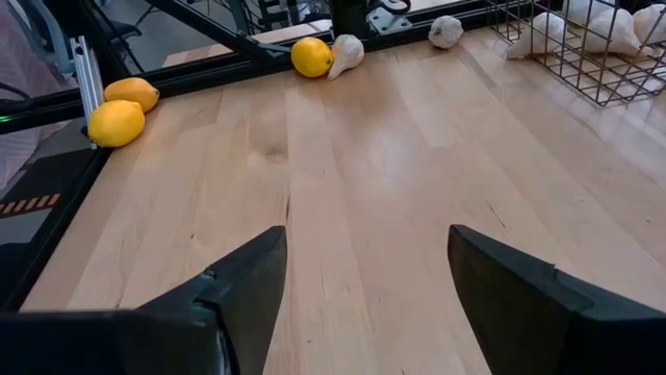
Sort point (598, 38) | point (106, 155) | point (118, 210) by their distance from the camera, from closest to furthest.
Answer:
point (118, 210), point (598, 38), point (106, 155)

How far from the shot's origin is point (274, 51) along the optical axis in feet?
1.631

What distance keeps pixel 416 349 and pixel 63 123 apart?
22.73 inches

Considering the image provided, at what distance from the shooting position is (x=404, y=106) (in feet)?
1.268

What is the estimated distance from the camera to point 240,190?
330 millimetres

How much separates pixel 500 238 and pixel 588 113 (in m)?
0.185

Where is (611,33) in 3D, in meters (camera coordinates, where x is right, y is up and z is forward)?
(0.307, 0.169, 0.370)

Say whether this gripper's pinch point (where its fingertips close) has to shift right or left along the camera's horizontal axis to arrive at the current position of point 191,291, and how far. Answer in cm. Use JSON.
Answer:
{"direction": "left", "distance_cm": 3.8}

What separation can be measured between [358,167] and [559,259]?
0.175m

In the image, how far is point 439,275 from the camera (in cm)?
23.1

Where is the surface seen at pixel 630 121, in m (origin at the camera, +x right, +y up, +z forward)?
(0.272, 0.060, 0.307)

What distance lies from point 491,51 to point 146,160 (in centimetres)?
45.6

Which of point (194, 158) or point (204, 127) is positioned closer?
point (194, 158)

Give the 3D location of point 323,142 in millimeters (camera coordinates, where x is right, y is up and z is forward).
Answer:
(-10, 48, 365)

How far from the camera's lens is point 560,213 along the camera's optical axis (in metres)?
0.250

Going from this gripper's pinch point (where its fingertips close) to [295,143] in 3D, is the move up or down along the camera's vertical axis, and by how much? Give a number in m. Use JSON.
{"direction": "up", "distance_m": 0.066}

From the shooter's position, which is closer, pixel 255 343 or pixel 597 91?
pixel 255 343

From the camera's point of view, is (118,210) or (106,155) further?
(106,155)

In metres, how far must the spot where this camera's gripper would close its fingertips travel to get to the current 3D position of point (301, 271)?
0.153

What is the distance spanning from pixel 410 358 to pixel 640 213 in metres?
0.196

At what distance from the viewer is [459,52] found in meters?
0.458

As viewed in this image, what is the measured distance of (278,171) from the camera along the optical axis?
34.1cm

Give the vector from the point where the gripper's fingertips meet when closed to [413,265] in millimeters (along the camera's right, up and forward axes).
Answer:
(47, -37, 131)

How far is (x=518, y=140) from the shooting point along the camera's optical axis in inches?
12.39

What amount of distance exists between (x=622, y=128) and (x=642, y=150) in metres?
0.031

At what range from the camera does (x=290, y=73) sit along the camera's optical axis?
502mm

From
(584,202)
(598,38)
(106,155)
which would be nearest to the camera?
(584,202)
